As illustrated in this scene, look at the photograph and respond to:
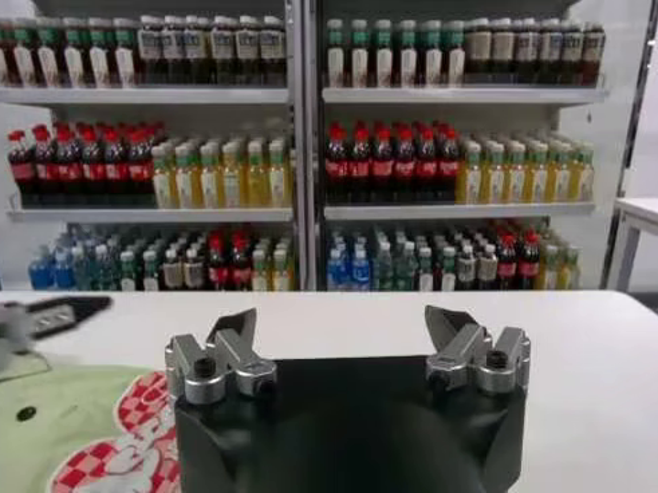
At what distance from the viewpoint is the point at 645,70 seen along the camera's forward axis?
1.213m

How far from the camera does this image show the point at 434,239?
1.573 meters

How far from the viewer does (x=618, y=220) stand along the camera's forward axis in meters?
1.307

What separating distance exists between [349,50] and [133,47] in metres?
0.646

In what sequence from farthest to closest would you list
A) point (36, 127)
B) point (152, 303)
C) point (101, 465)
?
point (36, 127), point (152, 303), point (101, 465)

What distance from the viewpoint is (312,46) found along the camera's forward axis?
1.231 meters

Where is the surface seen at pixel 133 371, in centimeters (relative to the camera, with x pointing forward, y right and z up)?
(45.8, -19.8, -12.7)

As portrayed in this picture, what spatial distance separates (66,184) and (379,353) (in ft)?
4.377

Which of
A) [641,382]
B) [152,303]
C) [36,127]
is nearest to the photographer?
[641,382]

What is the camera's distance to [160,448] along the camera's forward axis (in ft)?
1.172

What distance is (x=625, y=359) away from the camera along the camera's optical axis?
464mm

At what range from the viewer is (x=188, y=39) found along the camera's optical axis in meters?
1.341

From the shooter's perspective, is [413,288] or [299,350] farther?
[413,288]

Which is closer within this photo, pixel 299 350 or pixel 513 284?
pixel 299 350

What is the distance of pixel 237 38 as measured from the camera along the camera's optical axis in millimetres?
1340

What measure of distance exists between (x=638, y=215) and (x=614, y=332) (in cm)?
81.6

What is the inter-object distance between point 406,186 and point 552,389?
1.064 meters

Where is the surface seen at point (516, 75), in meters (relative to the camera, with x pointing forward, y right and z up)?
(1.365, 0.590, 0.536)

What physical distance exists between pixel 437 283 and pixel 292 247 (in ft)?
1.694

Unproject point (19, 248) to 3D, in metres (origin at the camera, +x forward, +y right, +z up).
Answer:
(1.539, -1.038, -0.007)

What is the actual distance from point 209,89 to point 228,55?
120 millimetres

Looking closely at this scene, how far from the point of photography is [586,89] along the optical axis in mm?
1343

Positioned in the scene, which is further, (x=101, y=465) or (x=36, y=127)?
(x=36, y=127)
